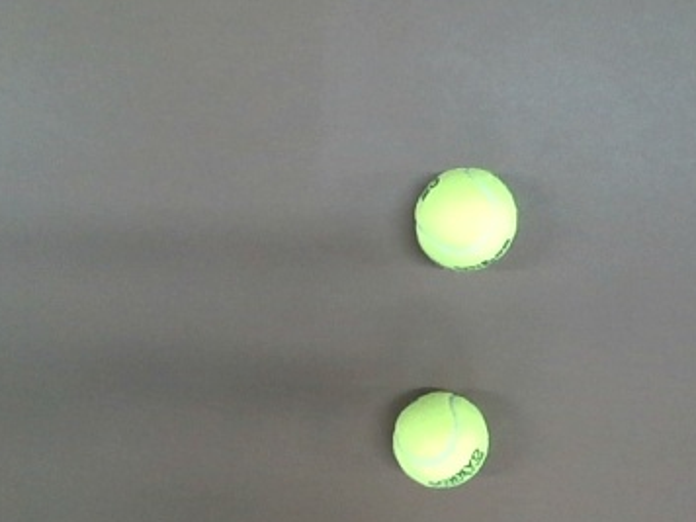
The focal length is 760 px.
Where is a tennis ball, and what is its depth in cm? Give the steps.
Location: (466, 208)
Endpoints: (415, 218), (517, 218)
Size in the image = 517 - 415 = 102 px
Physical size ≈ 6.6 cm
Depth = focal length × physical size / size in the image = 760 × 6.6 / 102 = 49.2 cm
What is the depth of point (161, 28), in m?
0.507
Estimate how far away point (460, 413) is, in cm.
51.9
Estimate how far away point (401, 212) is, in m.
0.532
